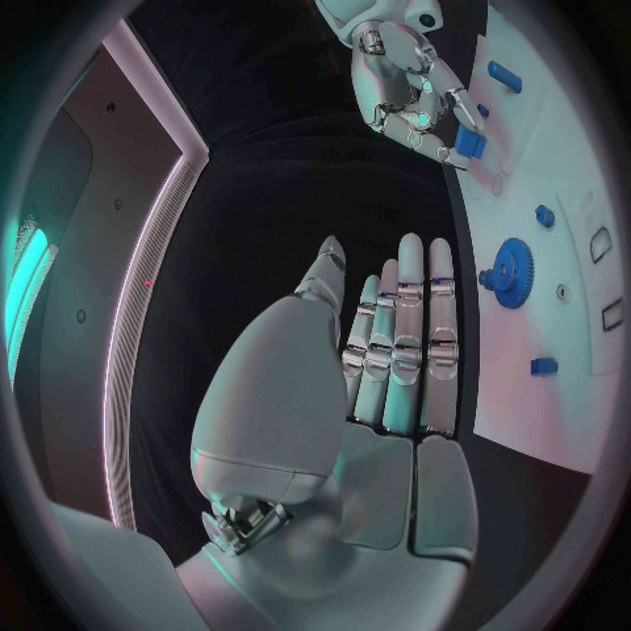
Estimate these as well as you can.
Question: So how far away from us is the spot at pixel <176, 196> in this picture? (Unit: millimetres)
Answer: 995 millimetres

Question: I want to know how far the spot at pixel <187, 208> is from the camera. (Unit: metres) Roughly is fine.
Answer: 1.04 metres

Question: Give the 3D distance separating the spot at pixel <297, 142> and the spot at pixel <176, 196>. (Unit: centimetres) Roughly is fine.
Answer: 97 centimetres

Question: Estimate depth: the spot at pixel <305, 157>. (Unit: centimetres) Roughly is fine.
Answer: 83 centimetres

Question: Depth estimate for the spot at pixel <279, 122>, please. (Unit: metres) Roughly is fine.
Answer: 1.01 metres

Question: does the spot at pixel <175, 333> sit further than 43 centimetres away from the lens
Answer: yes

